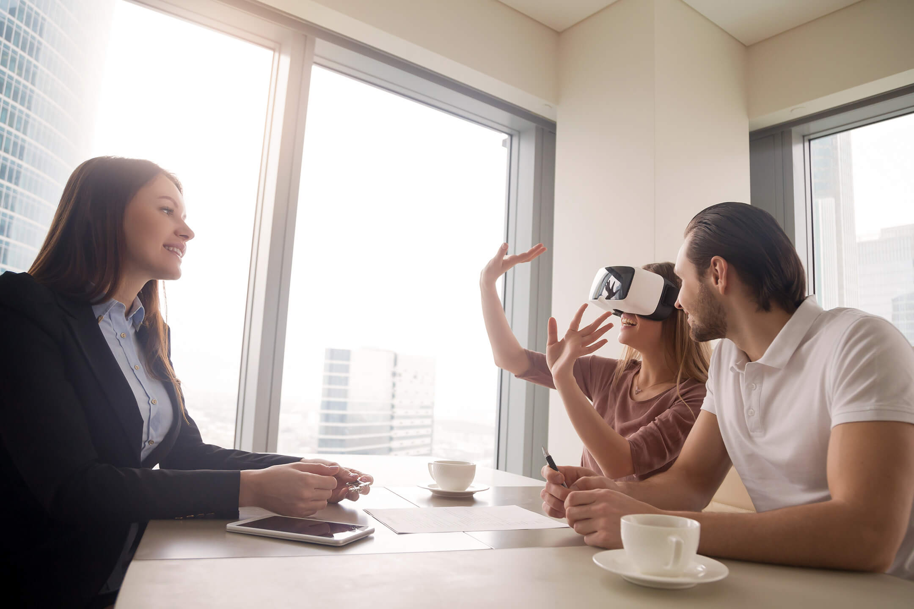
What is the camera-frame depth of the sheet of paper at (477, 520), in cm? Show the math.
Edges: (365, 509), (566, 526)
Actual size across the view: about 35.8 cm
Size in pixels = sqrt((566 - 365)^2 + (526 - 509)^2) = 202 px
Focal length: about 600 px
Depth = focal length * actual size / size in pixels = 600 * 35.8 / 202 = 106.3 cm
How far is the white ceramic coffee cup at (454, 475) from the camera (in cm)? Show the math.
Edges: (427, 465), (475, 468)
Actual size across the view: about 10.4 cm
Size in pixels = sqrt((475 - 427)^2 + (468 - 465)^2) = 48 px
Depth = focal length * actual size / size in pixels = 600 * 10.4 / 48 = 130.0 cm
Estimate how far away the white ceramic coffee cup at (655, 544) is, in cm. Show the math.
Edges: (621, 537), (700, 537)
Actual size across the view: about 9.4 cm
Size in pixels = 700 - 621 = 79 px
Depth = focal length * actual size / size in pixels = 600 * 9.4 / 79 = 71.4 cm
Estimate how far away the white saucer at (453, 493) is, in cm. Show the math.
Edges: (418, 486), (489, 487)
Actual size across the view: about 15.4 cm
Size in pixels = sqrt((489 - 418)^2 + (487 - 486)^2) = 71 px
Depth = focal length * actual size / size in pixels = 600 * 15.4 / 71 = 130.1 cm
